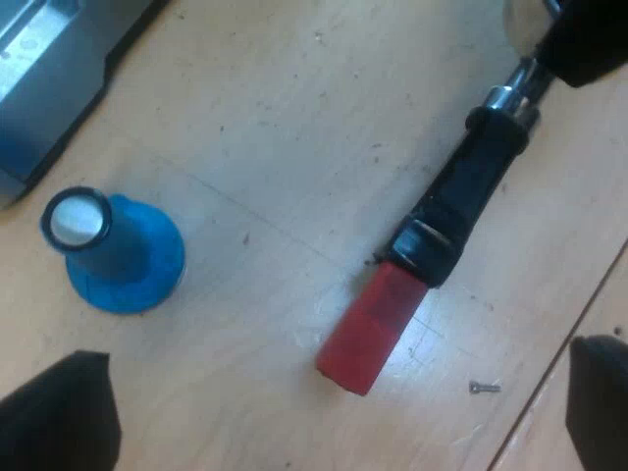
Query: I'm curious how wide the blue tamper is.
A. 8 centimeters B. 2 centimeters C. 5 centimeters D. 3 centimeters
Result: C. 5 centimeters
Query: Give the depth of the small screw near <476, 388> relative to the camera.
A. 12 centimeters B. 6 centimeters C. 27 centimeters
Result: C. 27 centimeters
